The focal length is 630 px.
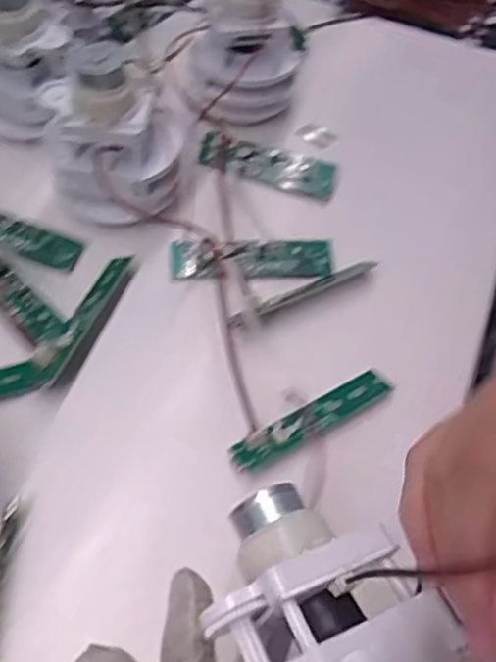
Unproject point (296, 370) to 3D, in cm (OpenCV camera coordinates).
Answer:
(2.3, 1.9, 30.5)

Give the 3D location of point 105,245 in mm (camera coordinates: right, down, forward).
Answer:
(-77, -46, 337)

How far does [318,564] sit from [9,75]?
30.8 cm

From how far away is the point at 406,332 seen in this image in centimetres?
32.9

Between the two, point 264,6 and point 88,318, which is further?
point 264,6

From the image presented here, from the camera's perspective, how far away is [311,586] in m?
0.17

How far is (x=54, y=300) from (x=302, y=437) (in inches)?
5.62

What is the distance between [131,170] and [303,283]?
0.11 meters

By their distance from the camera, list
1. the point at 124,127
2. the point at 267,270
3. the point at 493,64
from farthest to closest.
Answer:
the point at 493,64 → the point at 267,270 → the point at 124,127

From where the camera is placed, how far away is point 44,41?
1.100 ft

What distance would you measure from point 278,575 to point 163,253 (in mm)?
203

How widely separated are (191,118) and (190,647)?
273mm

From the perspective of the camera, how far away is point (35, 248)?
0.33m

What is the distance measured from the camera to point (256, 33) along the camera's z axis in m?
0.35

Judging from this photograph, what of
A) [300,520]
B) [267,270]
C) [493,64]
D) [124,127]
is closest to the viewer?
[300,520]

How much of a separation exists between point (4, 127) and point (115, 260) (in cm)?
11.6

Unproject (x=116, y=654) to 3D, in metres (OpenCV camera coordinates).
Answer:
(-0.035, 0.085, 0.169)

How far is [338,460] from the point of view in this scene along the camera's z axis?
0.28 m

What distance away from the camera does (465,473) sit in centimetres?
14.4

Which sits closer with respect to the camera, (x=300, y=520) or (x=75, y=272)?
(x=300, y=520)

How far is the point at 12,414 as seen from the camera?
287 mm

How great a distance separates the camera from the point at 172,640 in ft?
0.62

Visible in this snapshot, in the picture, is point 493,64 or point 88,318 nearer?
point 88,318
